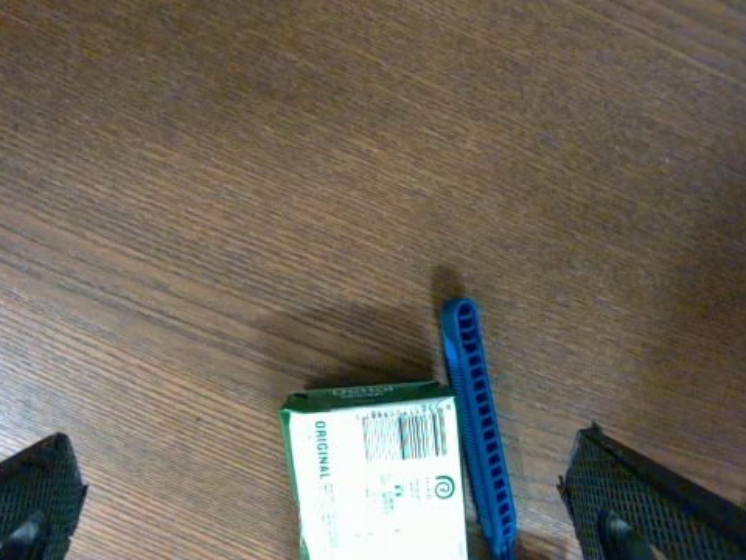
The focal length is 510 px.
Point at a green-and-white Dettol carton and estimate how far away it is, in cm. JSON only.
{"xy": [373, 451], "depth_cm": 15.5}
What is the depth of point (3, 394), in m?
0.18
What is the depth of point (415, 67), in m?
0.18
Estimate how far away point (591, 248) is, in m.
0.18
